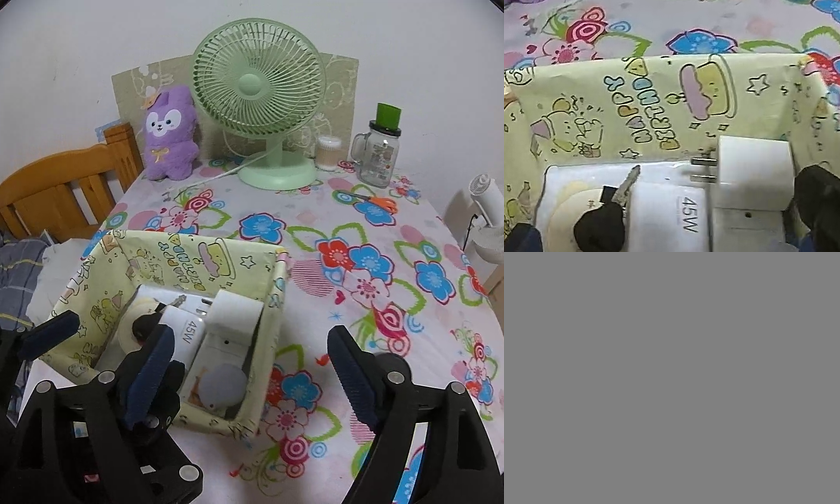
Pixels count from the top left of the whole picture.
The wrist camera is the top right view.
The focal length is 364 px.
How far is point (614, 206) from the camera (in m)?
0.22
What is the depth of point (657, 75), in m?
0.21
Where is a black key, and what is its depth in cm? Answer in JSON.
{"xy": [599, 227], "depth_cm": 20.7}
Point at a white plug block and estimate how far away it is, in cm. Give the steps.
Location: (753, 171)
Endpoints: (740, 210), (744, 138)
Size in pixels = √((744 − 740)² + (210 − 138)²) = 72 px
Real size ≈ 4.2 cm
Distance = focal length × real size / size in pixels = 364 × 4.2 / 72 = 21.2 cm
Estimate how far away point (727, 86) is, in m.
0.21
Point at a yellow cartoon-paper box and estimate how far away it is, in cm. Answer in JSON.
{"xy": [664, 101], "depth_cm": 21.8}
